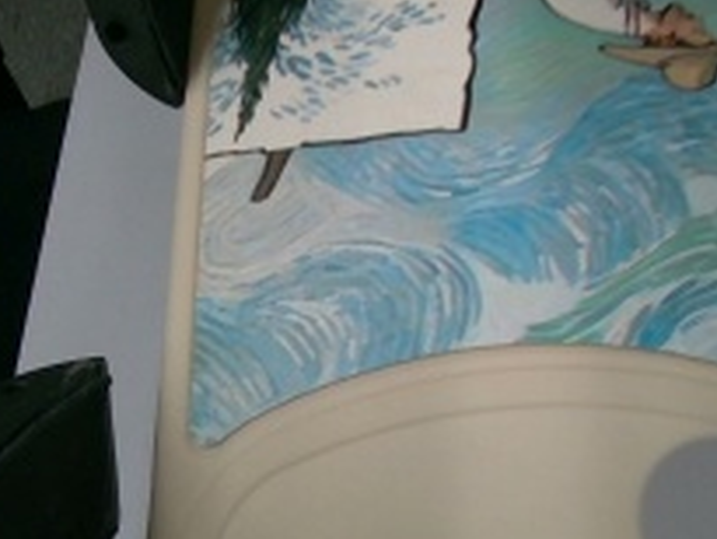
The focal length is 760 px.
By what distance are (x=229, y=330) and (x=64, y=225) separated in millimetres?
144

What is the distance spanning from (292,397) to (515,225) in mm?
32

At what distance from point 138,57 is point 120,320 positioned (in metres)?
0.106

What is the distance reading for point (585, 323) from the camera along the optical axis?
0.081 m

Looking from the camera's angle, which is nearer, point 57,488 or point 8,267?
point 57,488

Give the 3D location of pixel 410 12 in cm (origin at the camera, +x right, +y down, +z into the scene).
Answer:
(0.7, -3.4, 10.3)

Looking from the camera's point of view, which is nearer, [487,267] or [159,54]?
[487,267]

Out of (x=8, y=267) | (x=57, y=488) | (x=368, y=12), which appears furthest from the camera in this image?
(x=8, y=267)

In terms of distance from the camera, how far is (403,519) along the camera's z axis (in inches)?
3.11

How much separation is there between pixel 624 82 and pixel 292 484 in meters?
0.063

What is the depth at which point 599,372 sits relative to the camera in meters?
0.079

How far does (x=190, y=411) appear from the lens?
87mm

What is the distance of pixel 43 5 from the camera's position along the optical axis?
3.125ft

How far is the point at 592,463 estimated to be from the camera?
7.8 cm

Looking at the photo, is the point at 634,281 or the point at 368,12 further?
the point at 368,12

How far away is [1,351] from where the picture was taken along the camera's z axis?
0.839 feet

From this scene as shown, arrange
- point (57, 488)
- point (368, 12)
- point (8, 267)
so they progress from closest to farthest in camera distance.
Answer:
point (57, 488)
point (368, 12)
point (8, 267)

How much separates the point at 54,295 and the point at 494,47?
15.0 centimetres

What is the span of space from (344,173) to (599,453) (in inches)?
1.74

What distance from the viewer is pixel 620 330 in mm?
80

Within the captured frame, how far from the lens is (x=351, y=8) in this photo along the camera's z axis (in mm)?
106

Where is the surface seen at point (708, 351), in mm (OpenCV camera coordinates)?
(37, 9, 78)

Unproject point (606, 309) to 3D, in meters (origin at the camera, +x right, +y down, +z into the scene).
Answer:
(0.027, 0.004, 0.081)
